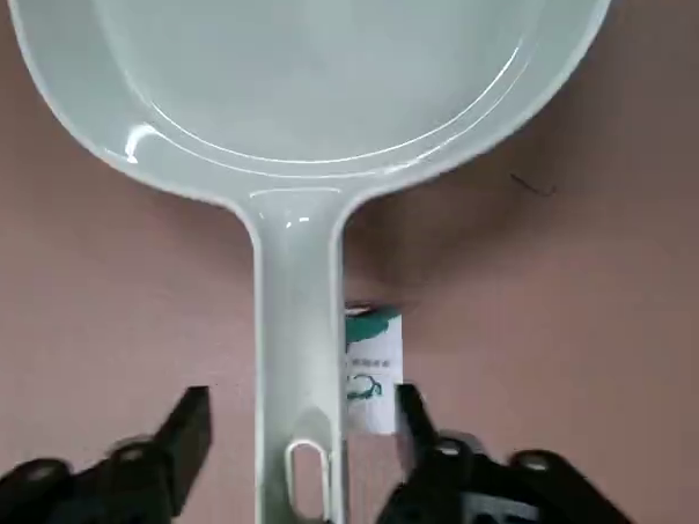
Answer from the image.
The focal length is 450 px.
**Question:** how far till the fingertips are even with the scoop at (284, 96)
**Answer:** 5.9 centimeters

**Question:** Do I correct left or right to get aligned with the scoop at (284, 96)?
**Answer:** Left

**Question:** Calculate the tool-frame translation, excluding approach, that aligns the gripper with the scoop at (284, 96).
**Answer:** 1.2 centimeters to the left / 11.7 centimeters up

